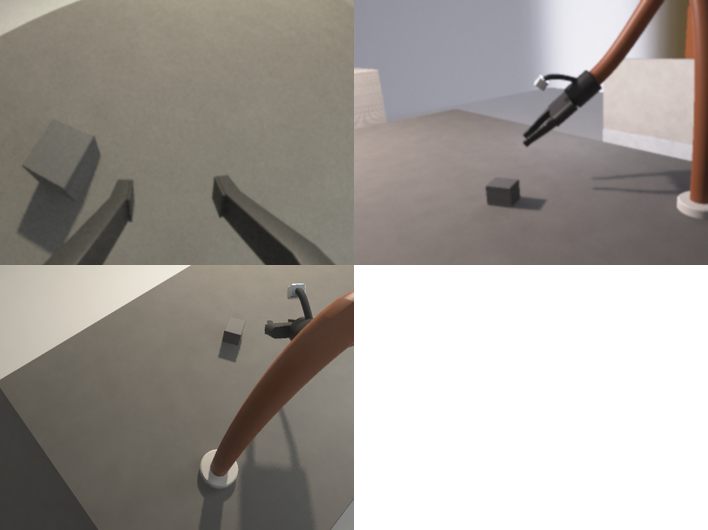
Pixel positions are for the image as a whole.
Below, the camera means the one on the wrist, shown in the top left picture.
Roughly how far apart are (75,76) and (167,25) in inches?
8.03

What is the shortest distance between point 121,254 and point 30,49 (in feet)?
1.160

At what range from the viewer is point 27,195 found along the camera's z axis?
0.221 metres

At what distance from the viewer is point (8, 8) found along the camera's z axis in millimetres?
1445

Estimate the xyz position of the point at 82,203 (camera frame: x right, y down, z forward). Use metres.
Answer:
(-0.097, 0.077, 0.230)

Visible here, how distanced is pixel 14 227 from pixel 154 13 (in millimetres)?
435

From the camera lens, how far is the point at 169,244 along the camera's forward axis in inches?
8.75

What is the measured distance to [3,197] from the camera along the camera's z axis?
21.2cm

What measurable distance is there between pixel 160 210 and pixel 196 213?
3.8cm

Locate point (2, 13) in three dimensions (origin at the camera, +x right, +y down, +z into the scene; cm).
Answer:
(-145.2, -96.5, 140.1)

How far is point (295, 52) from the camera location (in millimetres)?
424

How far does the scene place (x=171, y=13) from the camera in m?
0.435

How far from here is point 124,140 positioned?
0.907 ft

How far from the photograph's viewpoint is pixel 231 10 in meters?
0.477

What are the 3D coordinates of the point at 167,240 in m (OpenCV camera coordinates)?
(-0.007, 0.111, 0.224)

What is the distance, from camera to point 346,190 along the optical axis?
27.6 cm
